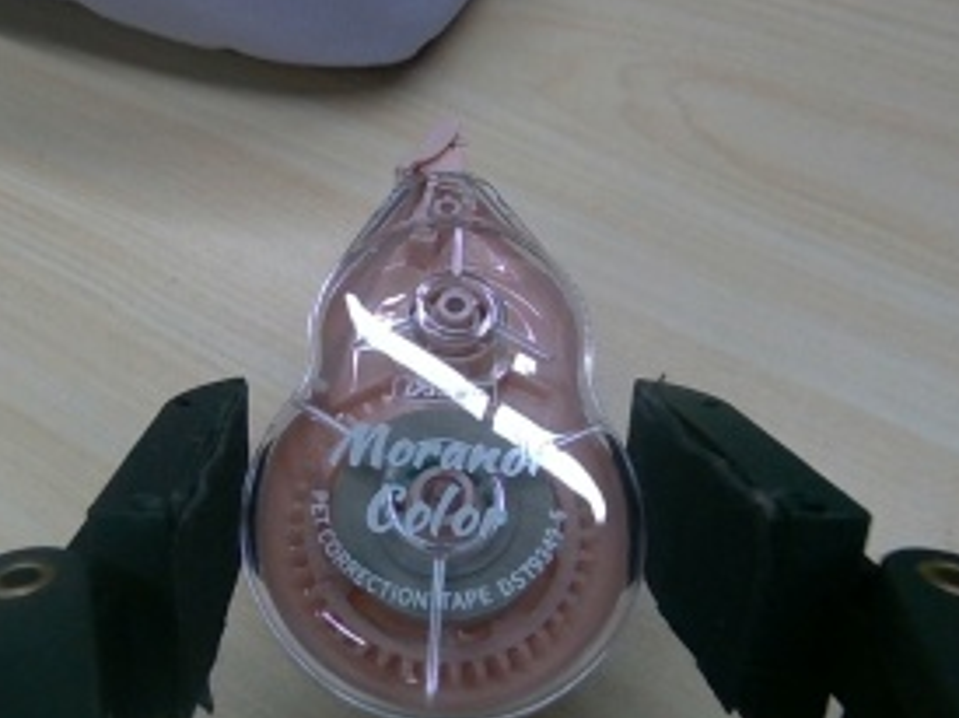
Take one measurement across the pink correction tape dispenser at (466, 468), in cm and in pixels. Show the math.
Physical span ≈ 5.9 cm
Edge pixels: (373, 713), (545, 261)
Span in the image = √((545 - 373)² + (713 - 261)²) = 484 px
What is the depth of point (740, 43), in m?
0.20
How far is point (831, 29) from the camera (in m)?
0.20
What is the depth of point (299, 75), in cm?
19.8
